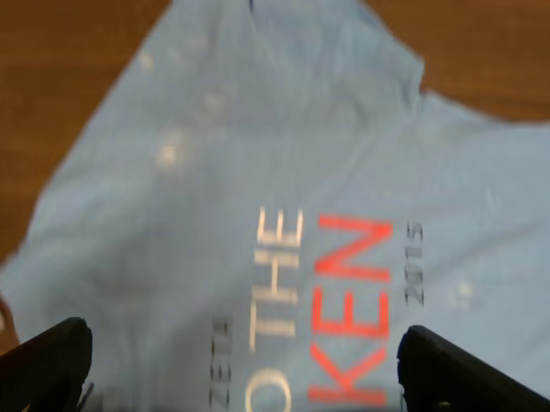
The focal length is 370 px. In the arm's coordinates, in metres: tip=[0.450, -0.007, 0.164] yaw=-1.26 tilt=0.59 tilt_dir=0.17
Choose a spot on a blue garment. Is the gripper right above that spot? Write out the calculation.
Blue garment: at (265, 116)
Spot straight below the gripper: (223, 285)
Offset right in the picture ≈ 0.029 m
Offset up in the picture ≈ 0.126 m
Picture right, in the arm's axes = (cos(yaw), sin(yaw)) = (cos(-1.26), sin(-1.26)) = (0.306, -0.952)
Picture up, in the arm's axes = (-sin(yaw), cos(yaw)) = (0.952, 0.306)
Move = offset right · picture right + offset up · picture up = 0.029 · (0.306, -0.952) + 0.126 · (0.952, 0.306) = (0.129, 0.011) m
Goal = tip + move = (0.450, -0.007) + (0.129, 0.011) = (0.579, 0.004) m
Distance to move = √(0.129² + 0.011²) = 0.129 m
Lined up (within 0.02 m)? 0.129 ≥ 0.02, so no
